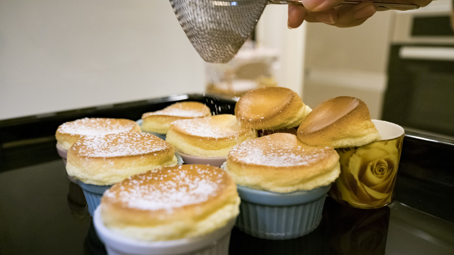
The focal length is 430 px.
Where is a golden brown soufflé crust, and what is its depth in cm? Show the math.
Position in the image: (171, 202)
Opposite edges: (101, 211), (237, 194)
Span in pixels = √((237 - 101)² + (211 - 194)²) = 137 px
Actual span ≈ 9.1 cm
Depth = focal length · actual span / span in pixels = 430 · 9.1 / 137 = 28.6 cm
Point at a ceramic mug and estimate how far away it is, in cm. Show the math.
Position in the image: (370, 169)
Opposite edges: (348, 204), (398, 125)
Span in pixels = √((398 - 348)² + (204 - 125)²) = 93 px
Actual span ≈ 8.0 cm
Depth = focal length · actual span / span in pixels = 430 · 8.0 / 93 = 37.0 cm
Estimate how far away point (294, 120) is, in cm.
41.0
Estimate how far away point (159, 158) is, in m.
0.364
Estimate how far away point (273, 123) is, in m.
0.402
